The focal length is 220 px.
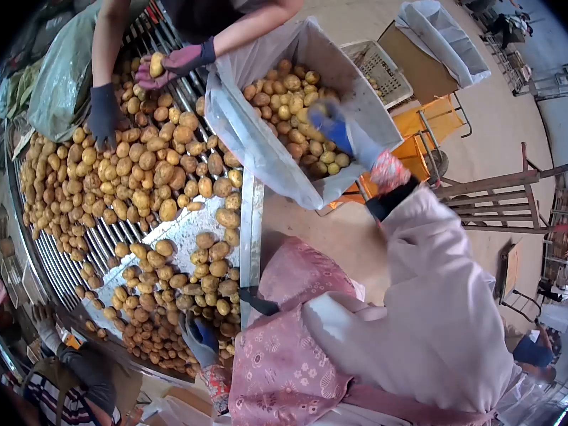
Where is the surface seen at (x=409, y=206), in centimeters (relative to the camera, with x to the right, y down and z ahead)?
(20.9, -1.3, 32.1)

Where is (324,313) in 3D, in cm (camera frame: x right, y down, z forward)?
(5.6, 13.9, 27.7)

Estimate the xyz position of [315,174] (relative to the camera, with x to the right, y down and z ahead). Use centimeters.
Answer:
(9.5, -11.7, 65.9)

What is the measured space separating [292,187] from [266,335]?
12.39 inches

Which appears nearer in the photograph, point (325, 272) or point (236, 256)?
point (325, 272)

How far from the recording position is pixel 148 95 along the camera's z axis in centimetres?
44.9

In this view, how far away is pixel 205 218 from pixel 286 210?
82.4 cm

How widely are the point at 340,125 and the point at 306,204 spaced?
20.0cm

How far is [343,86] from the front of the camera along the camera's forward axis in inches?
20.34

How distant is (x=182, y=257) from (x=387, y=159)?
53.3 cm

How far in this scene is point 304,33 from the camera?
0.435m

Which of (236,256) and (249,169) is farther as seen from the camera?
(236,256)

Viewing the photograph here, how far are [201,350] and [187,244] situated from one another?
0.273 m

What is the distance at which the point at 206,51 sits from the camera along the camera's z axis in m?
0.336

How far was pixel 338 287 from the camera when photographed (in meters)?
0.430

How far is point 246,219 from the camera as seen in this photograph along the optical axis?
49.9 cm

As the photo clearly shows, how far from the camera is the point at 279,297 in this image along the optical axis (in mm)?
425

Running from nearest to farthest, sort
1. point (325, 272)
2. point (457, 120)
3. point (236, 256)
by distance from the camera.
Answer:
point (325, 272)
point (236, 256)
point (457, 120)

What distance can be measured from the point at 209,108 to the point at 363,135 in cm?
34.8

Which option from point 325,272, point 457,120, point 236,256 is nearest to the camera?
point 325,272

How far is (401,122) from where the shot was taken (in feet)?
2.707

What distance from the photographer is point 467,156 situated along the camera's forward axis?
1487mm
